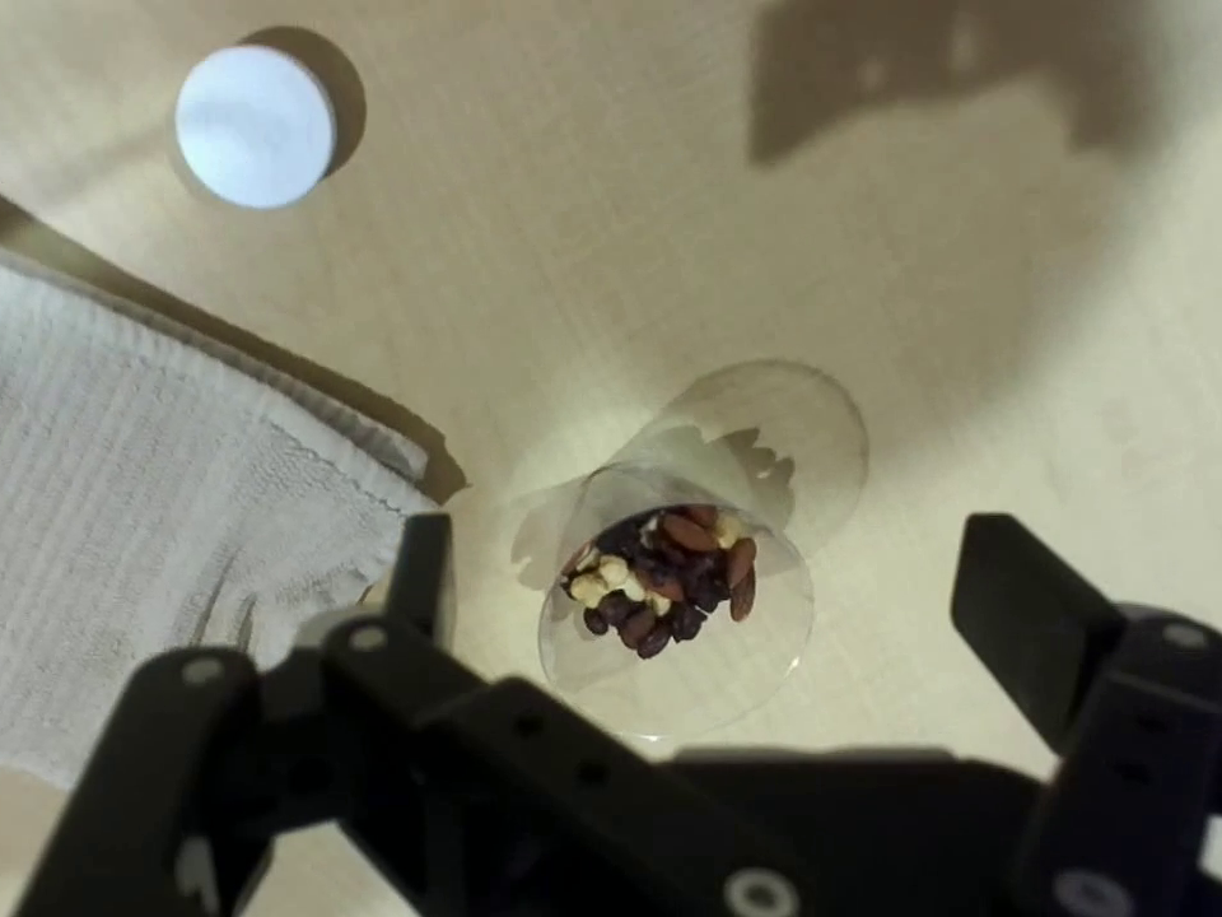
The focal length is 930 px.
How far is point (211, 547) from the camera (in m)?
0.328
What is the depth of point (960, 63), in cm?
30.1
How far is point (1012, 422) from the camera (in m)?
0.356
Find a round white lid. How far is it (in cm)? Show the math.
Pixel: (255, 125)
Opposite edges: (199, 181), (310, 71)
Apparent span = √((310 − 199)² + (181 − 71)²) = 156 px
Actual span ≈ 4.5 cm
Distance = focal length × actual span / apparent span = 930 × 4.5 / 156 = 26.8 cm
